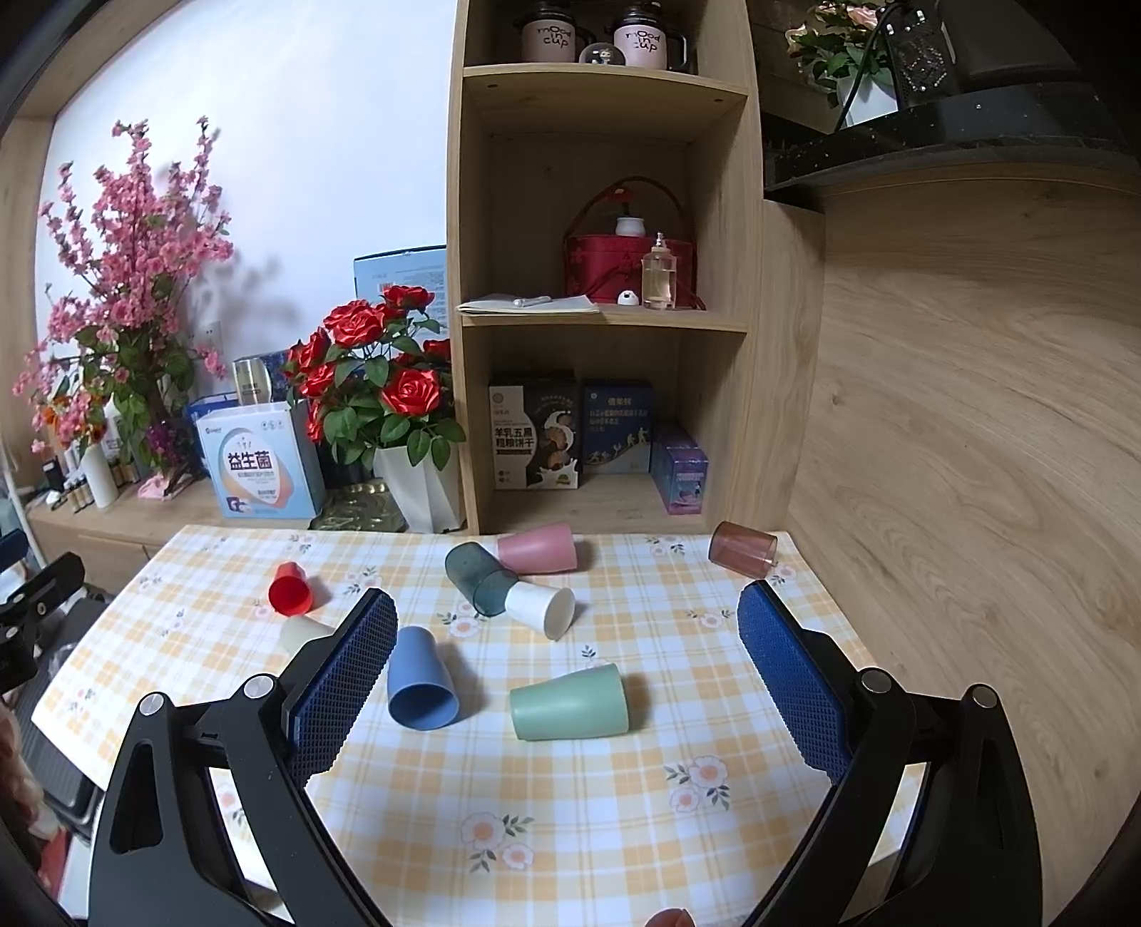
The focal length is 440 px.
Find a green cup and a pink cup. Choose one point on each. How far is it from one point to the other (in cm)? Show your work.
Green cup: pixel (576, 706), depth ≈ 36.1 cm
Pink cup: pixel (544, 548), depth ≈ 60.2 cm
Difference in the image plane ≈ 11.4 cm
Depth difference = 60.2 − 36.1 = 24.1 cm
Total distance = √(difference in the image plane² + depth difference²) = √(11.4² + 24.1²) = 26.7 cm
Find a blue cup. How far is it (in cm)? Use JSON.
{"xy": [426, 699], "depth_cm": 41.2}
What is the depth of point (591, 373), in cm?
96.6
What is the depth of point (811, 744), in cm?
6.5
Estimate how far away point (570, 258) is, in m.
0.767
